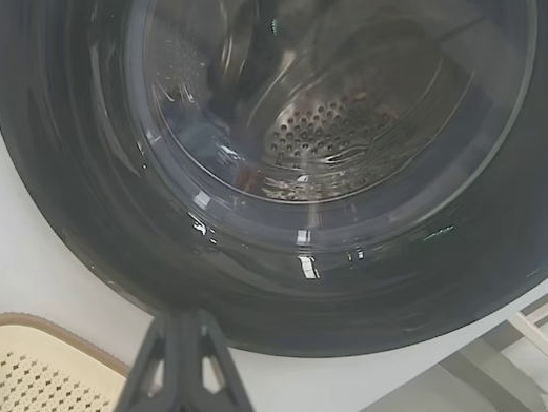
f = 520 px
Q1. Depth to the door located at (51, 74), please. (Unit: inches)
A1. 13.6 in.

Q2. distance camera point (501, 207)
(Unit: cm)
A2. 41.8 cm.

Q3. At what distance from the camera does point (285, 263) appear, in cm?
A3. 45.0 cm.

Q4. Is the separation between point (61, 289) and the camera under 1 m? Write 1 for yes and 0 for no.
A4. 1

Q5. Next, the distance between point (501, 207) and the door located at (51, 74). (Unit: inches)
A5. 13.7 in.

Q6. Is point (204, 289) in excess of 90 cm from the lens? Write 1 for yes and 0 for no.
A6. 0

